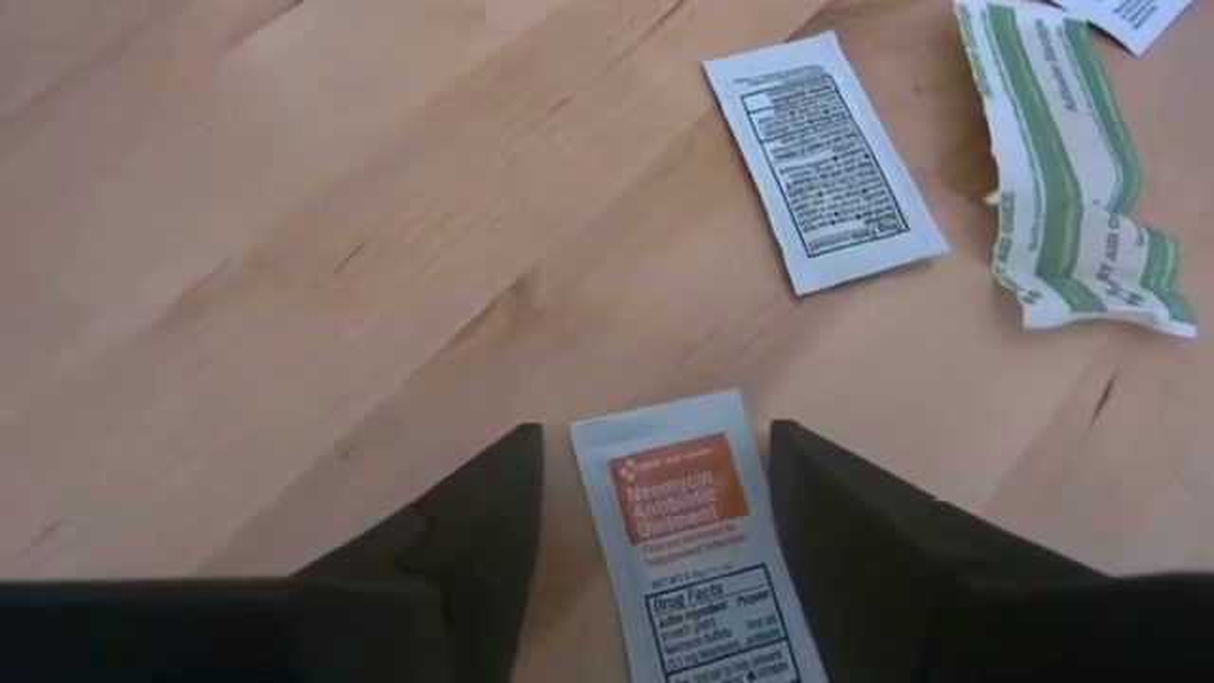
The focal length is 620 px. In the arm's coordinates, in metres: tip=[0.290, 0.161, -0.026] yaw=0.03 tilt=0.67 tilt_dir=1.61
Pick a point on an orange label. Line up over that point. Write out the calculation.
Orange label: at (678, 488)
Where the gripper would land: (660, 449)
Gap right in the picture ≈ 0.003 m
Gap up in the picture ≈ -0.007 m
Picture right, in the arm's axes = (cos(yaw), sin(yaw)) = (cos(0.03), sin(0.03)) = (1.000, 0.030)
Picture up, in the arm's axes = (-sin(yaw), cos(yaw)) = (-0.030, 1.000)
Move = gap right · picture right + gap up · picture up = 0.003 · (1.000, 0.030) + (-0.007) · (-0.030, 1.000) = (0.003, -0.007) m
New position = tip + move = (0.290, 0.161) + (0.003, -0.007) = (0.293, 0.154) m
Length of the move = √(0.003² + (-0.007)²) = 0.008 m
Lined up before the move (within 0.02 m)? 0.008 < 0.02, so yes
